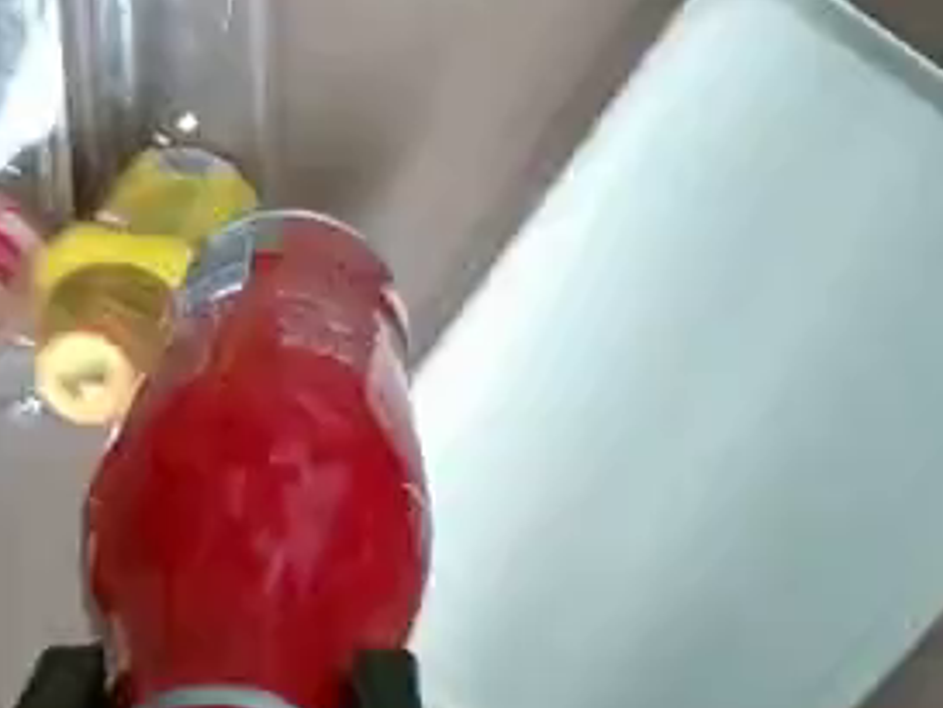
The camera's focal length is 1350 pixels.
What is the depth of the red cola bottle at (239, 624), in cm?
17.0
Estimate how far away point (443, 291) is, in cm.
60.9
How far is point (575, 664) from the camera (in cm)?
64.9
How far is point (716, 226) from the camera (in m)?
0.59
